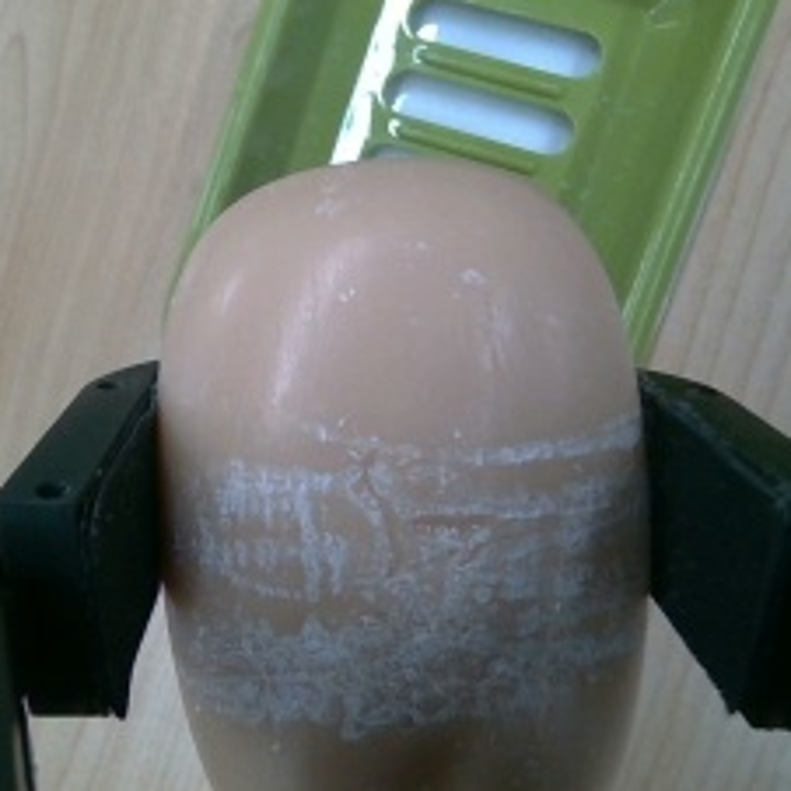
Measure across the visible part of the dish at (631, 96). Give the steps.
Physical size ≈ 9.5 cm
Edge pixels: (246, 66), (712, 177)
Size in pixels = √((712 − 246)² + (177 − 66)²) = 479 px
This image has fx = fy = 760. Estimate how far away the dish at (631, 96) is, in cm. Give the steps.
Depth = focal length × physical size ÷ size in pixels = 760 × 9.5 ÷ 479 = 15.1 cm
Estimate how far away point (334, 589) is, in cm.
7.0
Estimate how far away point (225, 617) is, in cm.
7.3
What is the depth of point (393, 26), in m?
0.168
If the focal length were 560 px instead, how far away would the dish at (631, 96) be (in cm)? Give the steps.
Depth = focal length × physical size ÷ size in pixels = 560 × 9.5 ÷ 479 = 11.1 cm
